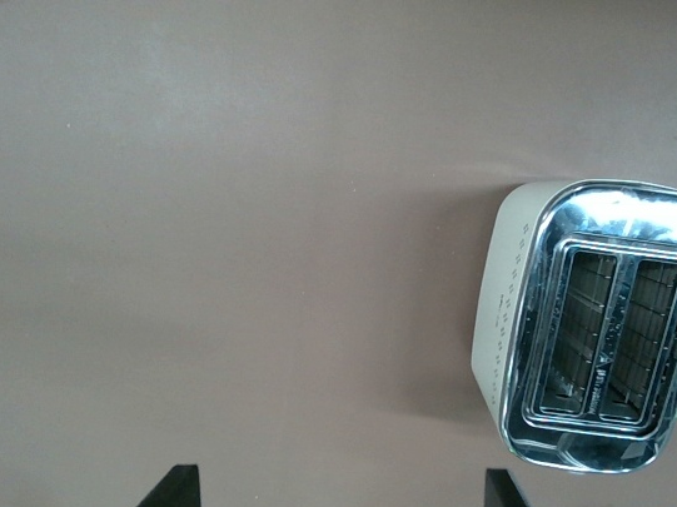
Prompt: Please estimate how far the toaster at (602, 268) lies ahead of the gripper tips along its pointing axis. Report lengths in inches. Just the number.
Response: 10.0

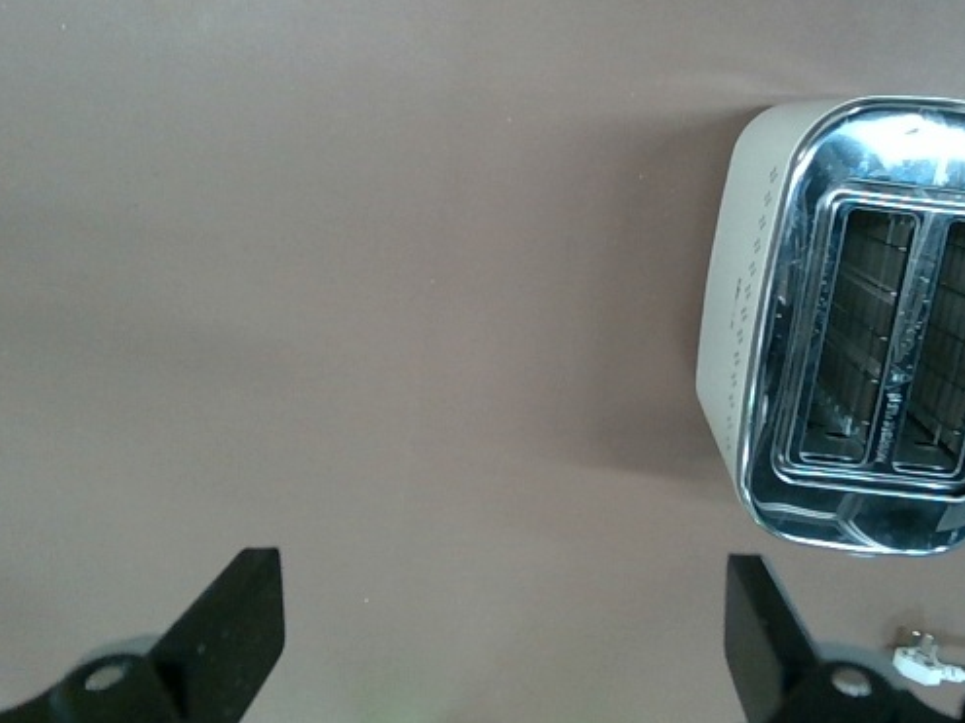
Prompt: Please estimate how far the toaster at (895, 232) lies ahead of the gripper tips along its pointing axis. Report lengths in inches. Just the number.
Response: 9.9

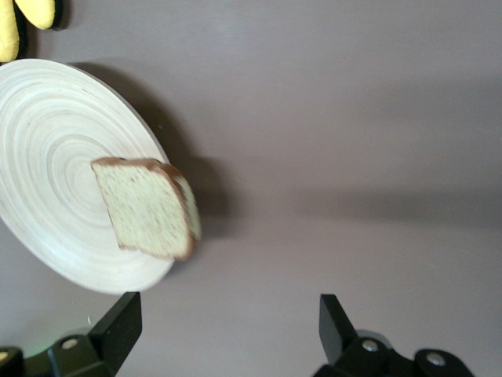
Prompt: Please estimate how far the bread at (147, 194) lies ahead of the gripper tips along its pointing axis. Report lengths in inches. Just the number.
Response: 6.1

